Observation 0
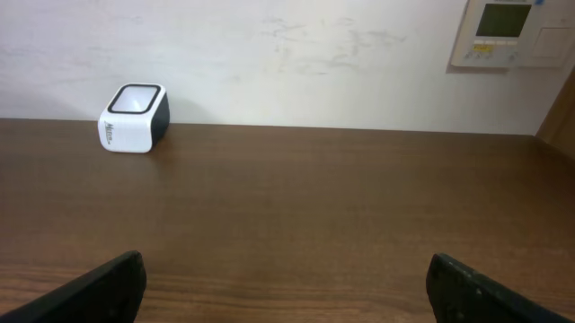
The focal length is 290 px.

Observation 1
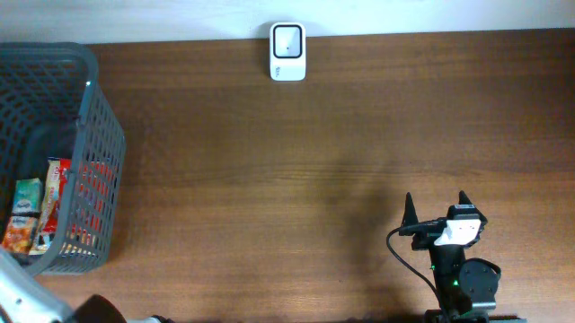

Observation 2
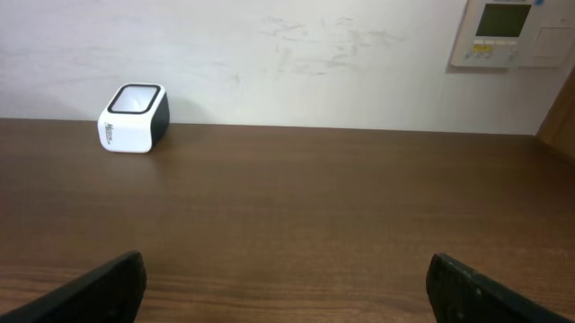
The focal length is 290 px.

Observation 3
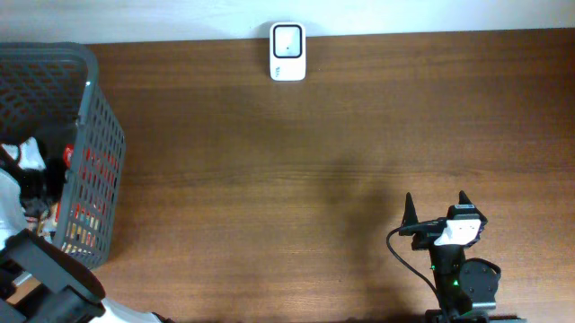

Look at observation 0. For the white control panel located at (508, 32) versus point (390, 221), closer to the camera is point (390, 221).
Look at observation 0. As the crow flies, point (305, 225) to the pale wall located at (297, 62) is 33.9cm.
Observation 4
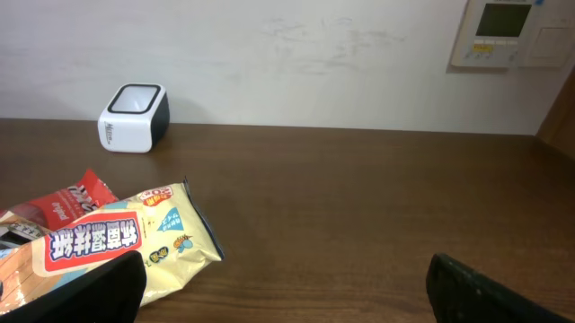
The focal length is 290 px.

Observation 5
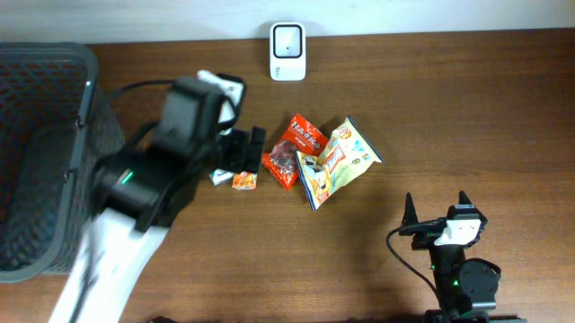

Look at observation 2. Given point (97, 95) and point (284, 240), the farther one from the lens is point (97, 95).
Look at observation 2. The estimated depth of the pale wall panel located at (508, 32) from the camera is 54.0cm.
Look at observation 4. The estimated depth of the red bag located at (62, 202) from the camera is 32.6cm.
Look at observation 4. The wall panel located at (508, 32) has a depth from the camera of 54.1cm.
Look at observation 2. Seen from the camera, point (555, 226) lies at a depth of 37.7cm.
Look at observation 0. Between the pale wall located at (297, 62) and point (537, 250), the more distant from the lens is the pale wall located at (297, 62).
